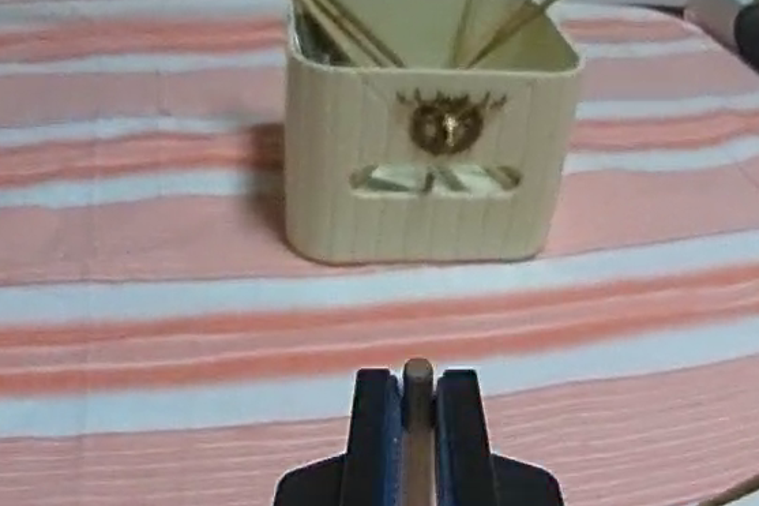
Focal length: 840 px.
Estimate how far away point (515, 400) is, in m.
0.408
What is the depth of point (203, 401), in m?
0.387
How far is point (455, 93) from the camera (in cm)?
43.6
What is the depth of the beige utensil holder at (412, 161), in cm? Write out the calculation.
Physical size ≈ 15.7 cm
Edges: (285, 124), (571, 124)
Apparent size = 571 - 285 = 286 px
Distance from the camera = focal length * physical size / apparent size = 840 * 15.7 / 286 = 46.1 cm
